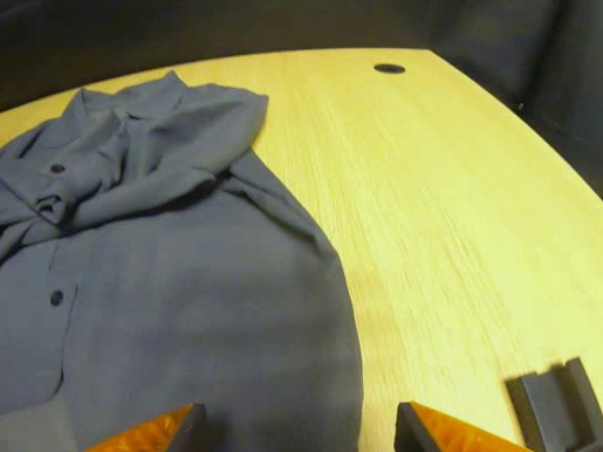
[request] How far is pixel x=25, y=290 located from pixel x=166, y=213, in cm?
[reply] 15 centimetres
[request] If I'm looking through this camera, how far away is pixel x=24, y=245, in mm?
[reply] 292 millimetres
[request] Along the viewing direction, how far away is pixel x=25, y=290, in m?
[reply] 0.26 metres
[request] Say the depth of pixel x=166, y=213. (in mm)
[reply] 313 millimetres
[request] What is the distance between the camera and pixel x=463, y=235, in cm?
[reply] 29 centimetres
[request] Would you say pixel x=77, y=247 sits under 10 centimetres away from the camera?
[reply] No
